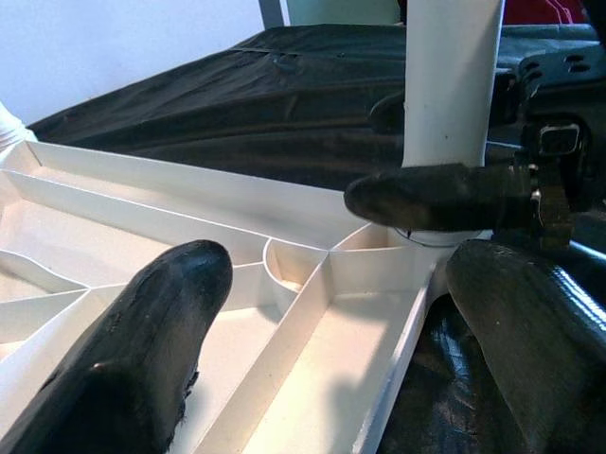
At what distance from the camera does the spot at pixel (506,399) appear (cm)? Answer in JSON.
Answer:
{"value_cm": 7.7}
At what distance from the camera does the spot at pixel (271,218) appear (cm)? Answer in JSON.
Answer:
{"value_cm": 26.4}
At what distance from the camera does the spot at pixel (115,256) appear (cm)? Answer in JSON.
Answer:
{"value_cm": 25.5}
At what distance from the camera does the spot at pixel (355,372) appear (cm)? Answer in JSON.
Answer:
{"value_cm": 17.1}
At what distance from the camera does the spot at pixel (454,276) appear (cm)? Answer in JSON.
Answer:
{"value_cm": 9.9}
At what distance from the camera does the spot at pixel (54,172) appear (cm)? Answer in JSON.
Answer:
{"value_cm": 37.3}
